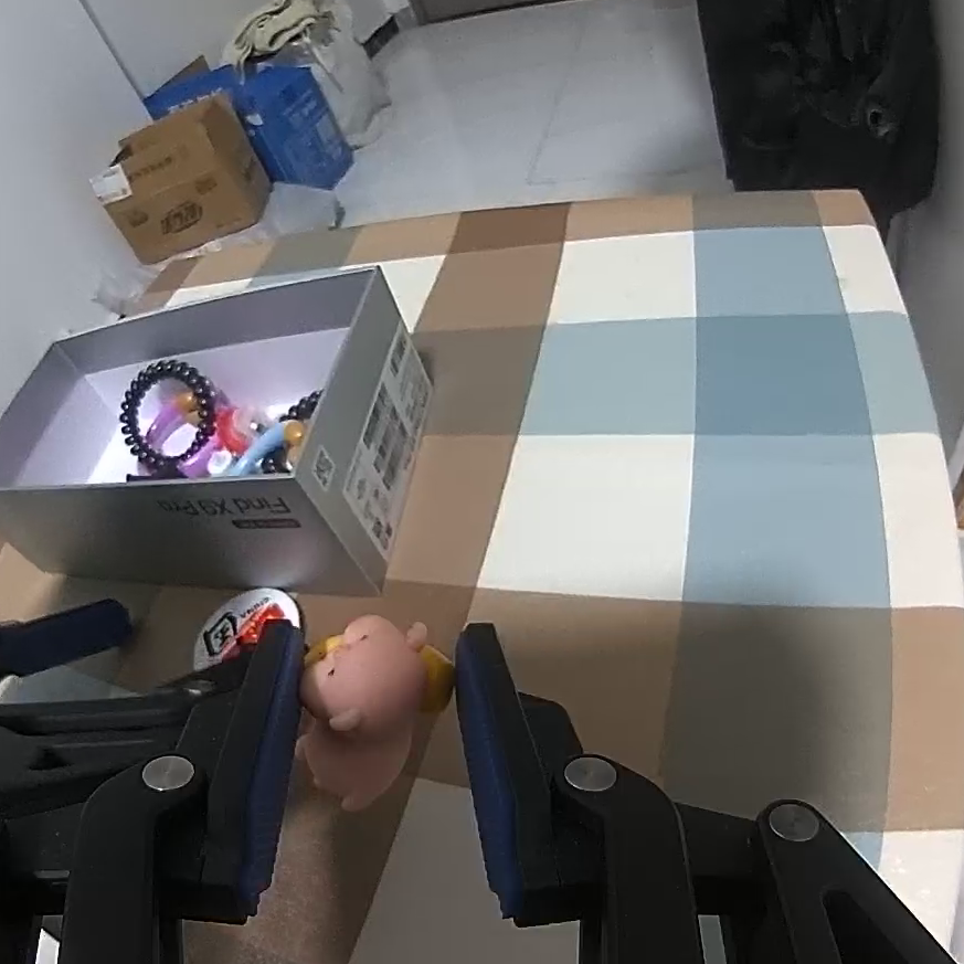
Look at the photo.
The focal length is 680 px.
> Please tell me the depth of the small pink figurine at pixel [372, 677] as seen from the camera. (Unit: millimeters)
The small pink figurine at pixel [372, 677] sits about 104mm away.
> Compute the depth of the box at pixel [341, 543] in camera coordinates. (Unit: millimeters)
About 198mm.
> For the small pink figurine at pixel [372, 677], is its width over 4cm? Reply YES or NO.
NO
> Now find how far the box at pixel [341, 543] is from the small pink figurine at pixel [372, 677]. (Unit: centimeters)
I get 9.5cm.
